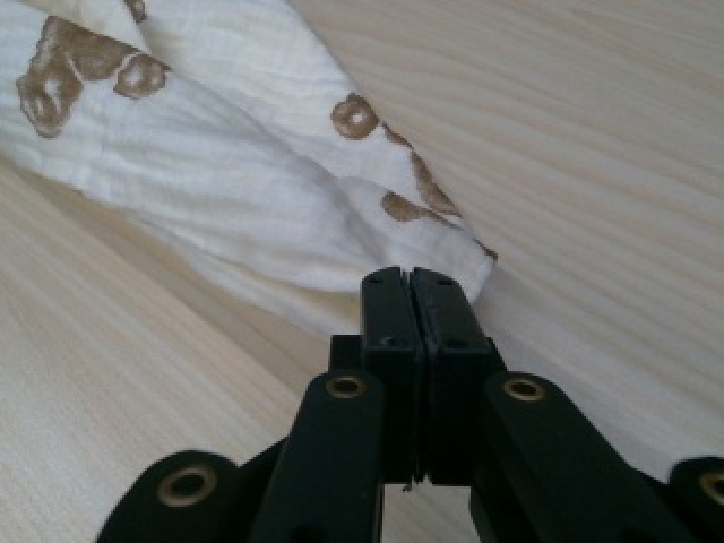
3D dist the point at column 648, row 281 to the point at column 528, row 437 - 0.120 m.
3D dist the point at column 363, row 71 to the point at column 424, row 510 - 0.170 m.
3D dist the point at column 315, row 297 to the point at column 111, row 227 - 0.086 m.
